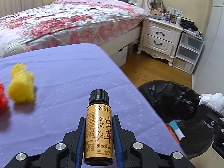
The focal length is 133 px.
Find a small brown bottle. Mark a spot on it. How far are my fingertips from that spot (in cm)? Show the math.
Where the fingertips would meet: at (98, 123), depth ≈ 13.1 cm
Small brown bottle: at (99, 131), depth ≈ 9.7 cm
Ahead = object depth - fingertip depth = 9.7 - 13.1 = -3.4 cm
Right of the fingertips ≈ 0.1 cm
Down from the fingertips ≈ -0.2 cm
Distance = sqrt(ahead^2 + right^2 + down^2) = sqrt((-3.4)^2 + 0.1^2 + (-0.2)^2) = 3.4 cm
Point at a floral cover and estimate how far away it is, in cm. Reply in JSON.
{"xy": [62, 25], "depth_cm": 65.3}
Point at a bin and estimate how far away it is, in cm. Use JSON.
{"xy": [174, 103], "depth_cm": 39.4}
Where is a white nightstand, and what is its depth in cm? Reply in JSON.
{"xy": [159, 38], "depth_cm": 150.0}
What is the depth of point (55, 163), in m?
0.062
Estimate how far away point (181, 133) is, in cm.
35.2
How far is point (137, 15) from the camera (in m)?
1.262
